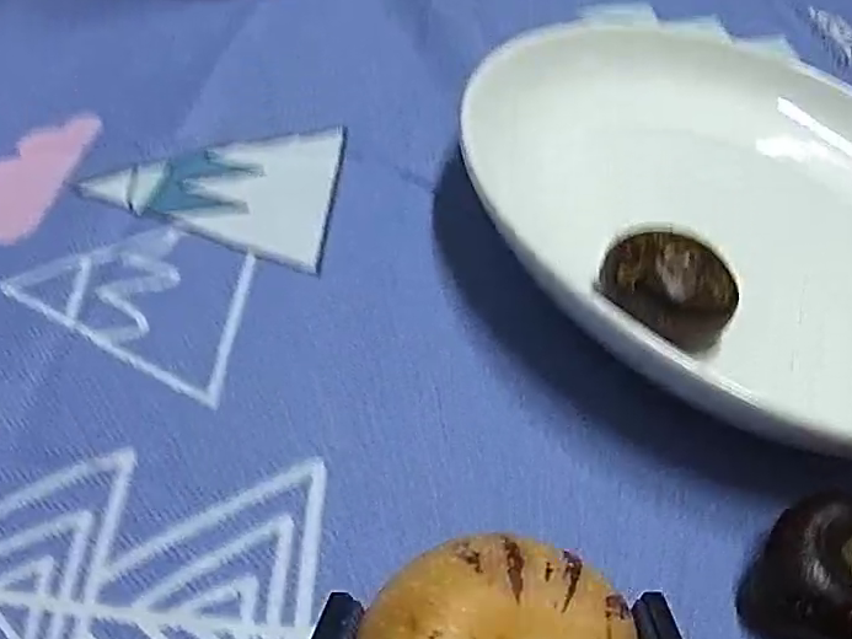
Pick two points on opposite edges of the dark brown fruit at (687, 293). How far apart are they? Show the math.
Physical size ≈ 4.2 cm
Edges: (613, 243), (728, 322)
Apparent size = √((728 - 613)² + (322 - 243)²) = 140 px
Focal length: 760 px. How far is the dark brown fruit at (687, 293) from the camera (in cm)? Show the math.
Depth = focal length × physical size / apparent size = 760 × 4.2 / 140 = 22.8 cm
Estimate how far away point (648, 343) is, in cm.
19.0
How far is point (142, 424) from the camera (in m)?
0.193
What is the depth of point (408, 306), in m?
0.237
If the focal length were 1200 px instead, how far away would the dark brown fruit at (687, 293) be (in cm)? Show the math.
Depth = focal length × physical size / apparent size = 1200 × 4.2 / 140 = 36.0 cm
